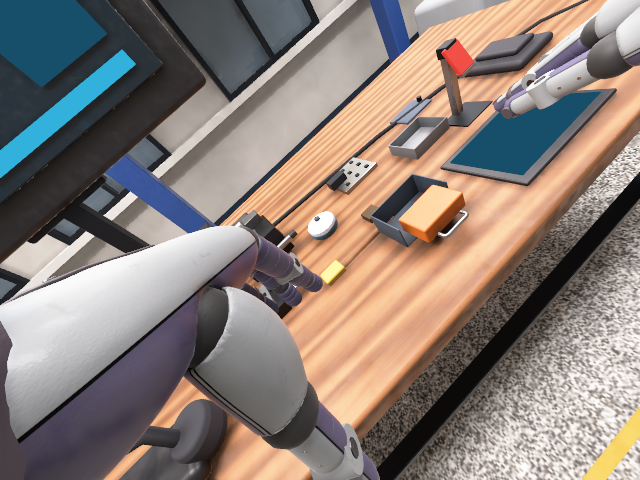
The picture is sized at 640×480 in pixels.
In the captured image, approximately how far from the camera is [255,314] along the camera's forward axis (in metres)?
0.08

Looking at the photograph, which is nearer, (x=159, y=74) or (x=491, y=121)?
(x=491, y=121)

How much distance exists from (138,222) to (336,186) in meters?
2.76

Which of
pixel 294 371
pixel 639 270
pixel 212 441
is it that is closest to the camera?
pixel 294 371

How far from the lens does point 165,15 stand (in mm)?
2113

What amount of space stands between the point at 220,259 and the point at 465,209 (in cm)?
53.2

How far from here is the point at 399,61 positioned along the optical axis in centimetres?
120.4

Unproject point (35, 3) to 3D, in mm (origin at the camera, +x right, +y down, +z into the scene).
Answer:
(-678, -563, 597)

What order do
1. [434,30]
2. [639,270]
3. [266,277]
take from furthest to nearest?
[434,30], [639,270], [266,277]

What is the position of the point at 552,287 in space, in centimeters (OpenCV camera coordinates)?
(75.6, 15.4, 81.5)

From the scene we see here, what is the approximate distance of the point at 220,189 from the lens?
2.95m

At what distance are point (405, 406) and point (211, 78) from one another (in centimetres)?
301.6

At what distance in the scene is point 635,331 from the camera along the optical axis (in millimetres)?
811

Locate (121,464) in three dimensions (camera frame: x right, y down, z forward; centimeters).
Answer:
(-45.8, 51.8, 57.9)

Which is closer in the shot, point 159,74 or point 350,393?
point 350,393

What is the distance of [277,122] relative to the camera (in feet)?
9.72

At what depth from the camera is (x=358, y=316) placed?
0.49 metres

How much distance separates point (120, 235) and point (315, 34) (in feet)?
9.40

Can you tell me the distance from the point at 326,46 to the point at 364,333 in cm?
342.3

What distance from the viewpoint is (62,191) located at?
0.76m

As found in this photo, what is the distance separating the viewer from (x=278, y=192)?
1.03 metres

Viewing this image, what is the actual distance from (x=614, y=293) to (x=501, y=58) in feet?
2.96
